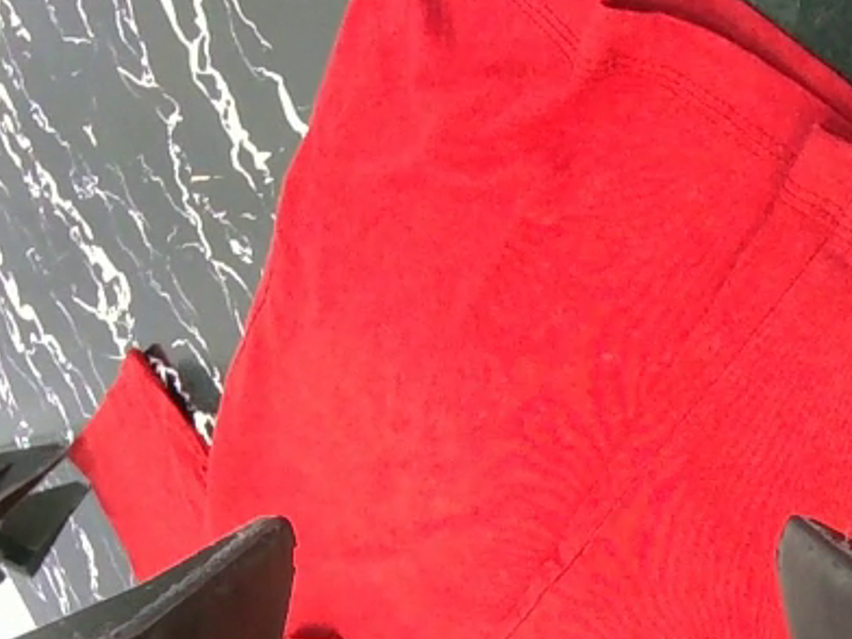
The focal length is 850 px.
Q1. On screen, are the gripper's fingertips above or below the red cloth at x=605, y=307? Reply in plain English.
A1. In the picture, the gripper's fingertips are below the red cloth at x=605, y=307.

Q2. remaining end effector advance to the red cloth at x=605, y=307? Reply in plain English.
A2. The forward offset of the red cloth at x=605, y=307 from the gripper's fingertips along the tool axis is 5.9 inches.

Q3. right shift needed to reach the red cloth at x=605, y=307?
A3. Yes.

